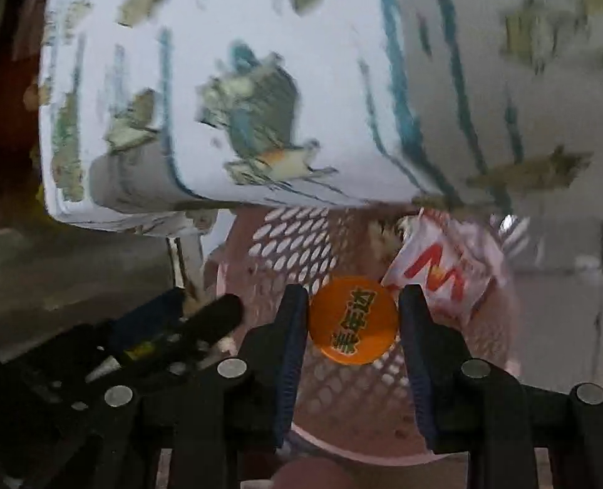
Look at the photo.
How far from the camera would you say the orange cap near (354, 319) is? Reply in plain English.
It's about 121 mm away.
Can you tell me whether the spot at pixel (225, 410) or the spot at pixel (553, 178) is closer to the camera? Reply in plain English.
It looks like the spot at pixel (225, 410) is nearer.
Is the spot at pixel (94, 29) nearer the camera than the spot at pixel (491, 339), or is it the reverse? Reply in plain English.
The spot at pixel (94, 29), by the look of it.
At what distance from the camera does the spot at pixel (171, 97) appear? Reply in plain English.
Somewhere near 153 mm.
The spot at pixel (28, 103) — depth? Reply in plain English.
Close to 439 mm.
How far is the spot at pixel (491, 339) from the spot at pixel (225, 410)? Reply in plain English.
Estimated: 295 mm.
